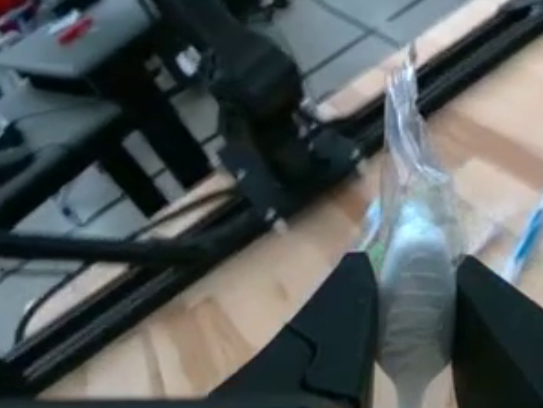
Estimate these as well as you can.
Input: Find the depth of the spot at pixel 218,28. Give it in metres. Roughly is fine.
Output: 0.55
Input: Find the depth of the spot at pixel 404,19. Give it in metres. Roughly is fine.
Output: 3.06
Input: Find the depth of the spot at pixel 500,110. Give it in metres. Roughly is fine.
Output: 0.58
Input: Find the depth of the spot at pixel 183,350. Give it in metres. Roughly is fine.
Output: 0.56
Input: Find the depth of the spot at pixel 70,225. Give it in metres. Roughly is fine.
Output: 3.03
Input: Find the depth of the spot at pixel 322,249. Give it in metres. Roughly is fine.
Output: 0.56
